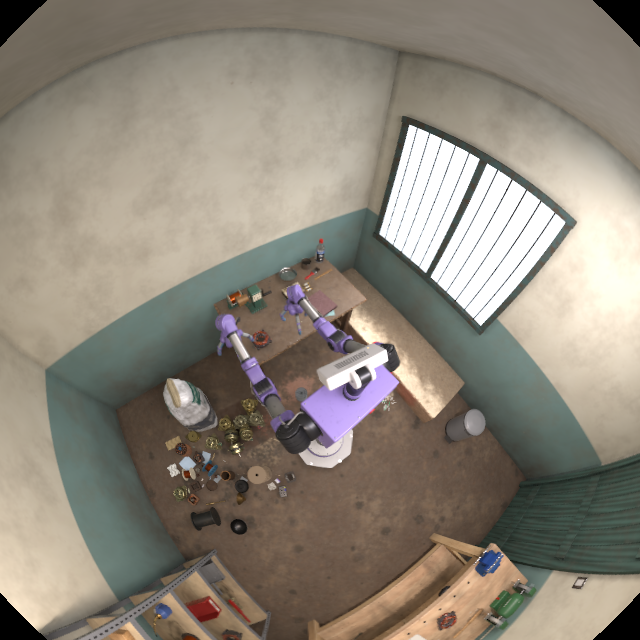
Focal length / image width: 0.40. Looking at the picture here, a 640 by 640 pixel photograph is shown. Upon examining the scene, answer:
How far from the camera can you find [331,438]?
79.6 centimetres

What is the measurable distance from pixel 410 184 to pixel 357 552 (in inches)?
120.54

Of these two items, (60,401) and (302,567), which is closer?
(60,401)

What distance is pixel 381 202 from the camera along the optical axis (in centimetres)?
206.5

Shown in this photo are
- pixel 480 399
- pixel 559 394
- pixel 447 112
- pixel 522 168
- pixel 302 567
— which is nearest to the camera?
pixel 522 168

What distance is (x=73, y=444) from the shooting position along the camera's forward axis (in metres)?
1.030

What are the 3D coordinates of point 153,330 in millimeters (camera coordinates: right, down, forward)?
(-1305, 82, 1690)

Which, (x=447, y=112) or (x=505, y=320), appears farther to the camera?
(x=505, y=320)

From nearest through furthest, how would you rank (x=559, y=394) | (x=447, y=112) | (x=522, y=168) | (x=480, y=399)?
(x=522, y=168), (x=447, y=112), (x=559, y=394), (x=480, y=399)

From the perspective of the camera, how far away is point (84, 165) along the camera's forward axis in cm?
64.2

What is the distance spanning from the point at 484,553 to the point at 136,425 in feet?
9.966

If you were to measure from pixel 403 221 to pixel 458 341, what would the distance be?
3.880 ft

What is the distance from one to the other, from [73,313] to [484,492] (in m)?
3.758

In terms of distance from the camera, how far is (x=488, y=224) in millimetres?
1330

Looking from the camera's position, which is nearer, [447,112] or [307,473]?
[447,112]

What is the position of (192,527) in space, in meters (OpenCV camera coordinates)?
(-1.104, 1.797, 1.472)

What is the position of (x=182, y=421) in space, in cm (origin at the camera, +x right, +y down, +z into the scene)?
(-112.9, 83.3, 175.4)

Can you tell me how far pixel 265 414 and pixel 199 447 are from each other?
0.703m

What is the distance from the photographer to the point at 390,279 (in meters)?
2.500

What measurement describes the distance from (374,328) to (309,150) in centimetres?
173.2

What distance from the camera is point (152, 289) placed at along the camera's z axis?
1.446 meters

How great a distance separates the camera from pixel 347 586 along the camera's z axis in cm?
128.2

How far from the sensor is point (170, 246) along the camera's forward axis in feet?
4.363
